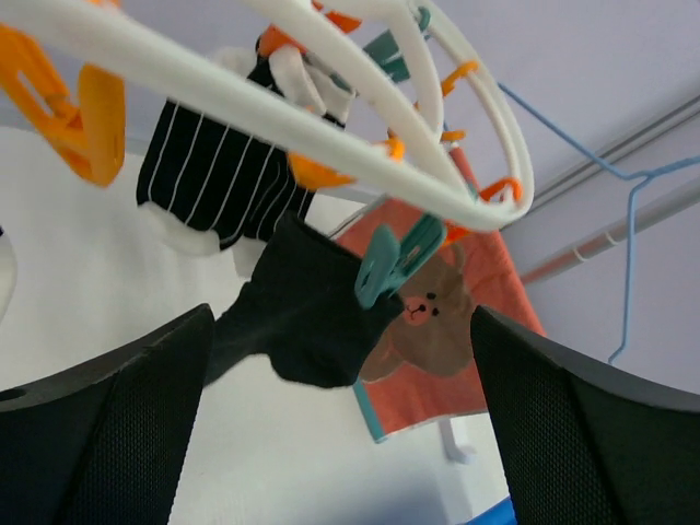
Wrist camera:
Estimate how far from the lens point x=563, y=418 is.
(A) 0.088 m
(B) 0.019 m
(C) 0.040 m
A
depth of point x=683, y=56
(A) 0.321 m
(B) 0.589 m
B
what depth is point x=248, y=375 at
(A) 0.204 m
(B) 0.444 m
B
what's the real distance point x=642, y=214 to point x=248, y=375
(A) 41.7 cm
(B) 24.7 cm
A
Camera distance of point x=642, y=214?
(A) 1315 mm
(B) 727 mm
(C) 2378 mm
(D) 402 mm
D
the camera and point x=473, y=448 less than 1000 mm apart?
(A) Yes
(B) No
A
